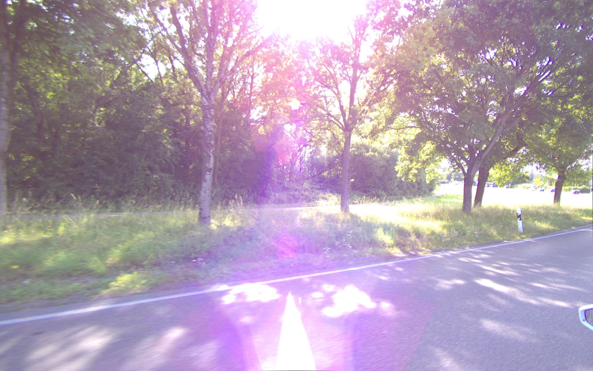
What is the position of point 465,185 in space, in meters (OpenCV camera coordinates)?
(9.50, -0.15, 17.32)

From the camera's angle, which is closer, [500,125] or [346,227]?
[346,227]

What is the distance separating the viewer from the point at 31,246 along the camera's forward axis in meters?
6.11

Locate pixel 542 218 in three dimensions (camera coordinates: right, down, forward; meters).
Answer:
(12.22, 1.47, 15.28)

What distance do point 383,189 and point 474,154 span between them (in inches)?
1141

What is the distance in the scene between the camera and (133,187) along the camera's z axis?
659 inches

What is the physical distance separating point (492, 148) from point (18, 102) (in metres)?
26.0

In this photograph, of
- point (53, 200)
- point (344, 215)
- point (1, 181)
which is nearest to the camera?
point (1, 181)

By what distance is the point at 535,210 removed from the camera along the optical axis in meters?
17.9

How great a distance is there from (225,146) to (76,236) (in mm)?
18462

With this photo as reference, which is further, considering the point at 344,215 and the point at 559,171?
the point at 559,171

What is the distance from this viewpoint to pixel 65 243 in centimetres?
614

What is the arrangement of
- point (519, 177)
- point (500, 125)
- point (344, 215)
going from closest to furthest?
point (344, 215) → point (500, 125) → point (519, 177)

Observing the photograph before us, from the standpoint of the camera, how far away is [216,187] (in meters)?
19.9

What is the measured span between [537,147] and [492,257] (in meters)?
25.6

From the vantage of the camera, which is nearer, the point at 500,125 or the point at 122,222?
the point at 122,222

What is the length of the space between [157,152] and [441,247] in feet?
57.9

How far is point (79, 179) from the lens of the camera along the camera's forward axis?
1665 cm

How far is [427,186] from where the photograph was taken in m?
79.0

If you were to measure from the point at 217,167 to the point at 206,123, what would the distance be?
1294 centimetres

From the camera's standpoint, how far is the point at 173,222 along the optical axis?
355 inches

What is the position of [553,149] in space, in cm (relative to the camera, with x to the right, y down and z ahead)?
(2014, -293, 2402)

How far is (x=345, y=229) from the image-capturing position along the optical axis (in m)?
9.12
